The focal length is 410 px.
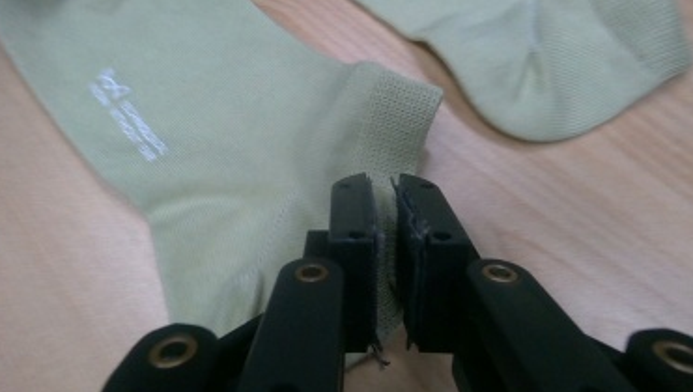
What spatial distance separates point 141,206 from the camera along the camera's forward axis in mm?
120

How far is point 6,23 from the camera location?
0.478ft

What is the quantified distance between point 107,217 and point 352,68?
0.278ft

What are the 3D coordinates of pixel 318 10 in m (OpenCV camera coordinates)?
(-0.010, -0.067, 0.146)

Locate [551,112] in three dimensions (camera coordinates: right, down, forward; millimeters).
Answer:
(62, -25, 122)

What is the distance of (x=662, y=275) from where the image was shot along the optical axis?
10.6 cm

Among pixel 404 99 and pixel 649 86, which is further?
pixel 649 86

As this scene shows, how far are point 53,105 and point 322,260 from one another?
121 mm

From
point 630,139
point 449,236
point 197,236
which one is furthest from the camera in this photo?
point 630,139

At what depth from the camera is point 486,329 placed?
6.2cm

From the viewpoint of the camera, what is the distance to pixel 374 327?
79mm

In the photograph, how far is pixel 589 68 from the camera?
0.124 meters

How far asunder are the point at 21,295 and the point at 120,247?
0.029 meters

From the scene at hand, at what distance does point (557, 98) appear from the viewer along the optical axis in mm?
123

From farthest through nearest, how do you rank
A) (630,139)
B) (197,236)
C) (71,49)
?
(71,49), (630,139), (197,236)

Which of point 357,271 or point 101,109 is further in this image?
point 101,109

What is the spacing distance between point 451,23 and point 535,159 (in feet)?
0.172

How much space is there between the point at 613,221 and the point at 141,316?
13.1 cm

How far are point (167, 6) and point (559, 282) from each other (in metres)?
0.158

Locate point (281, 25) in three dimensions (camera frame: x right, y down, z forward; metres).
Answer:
(-0.023, -0.061, 0.144)

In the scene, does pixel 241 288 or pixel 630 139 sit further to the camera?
pixel 630 139

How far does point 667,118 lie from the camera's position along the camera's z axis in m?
0.123

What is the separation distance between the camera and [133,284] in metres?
0.112
